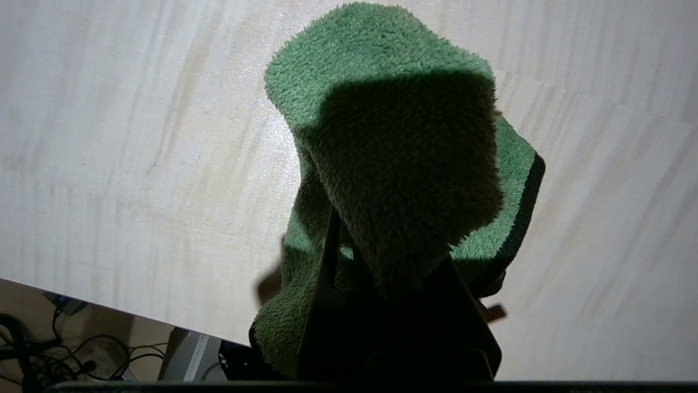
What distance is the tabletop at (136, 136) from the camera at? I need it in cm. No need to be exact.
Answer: 21 cm
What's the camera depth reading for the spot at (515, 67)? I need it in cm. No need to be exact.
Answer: 19 cm
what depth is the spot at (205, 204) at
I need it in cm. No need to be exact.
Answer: 21 cm
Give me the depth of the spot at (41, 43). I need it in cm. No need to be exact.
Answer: 20 cm
